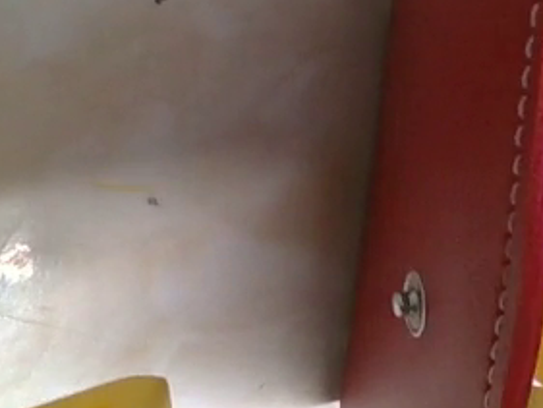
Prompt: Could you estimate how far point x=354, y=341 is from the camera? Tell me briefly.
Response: Maybe 15.7cm.

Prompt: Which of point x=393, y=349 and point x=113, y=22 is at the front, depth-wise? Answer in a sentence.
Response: Point x=113, y=22 is closer to the camera.

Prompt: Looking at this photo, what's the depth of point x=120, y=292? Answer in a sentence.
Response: The depth is 12.5cm.

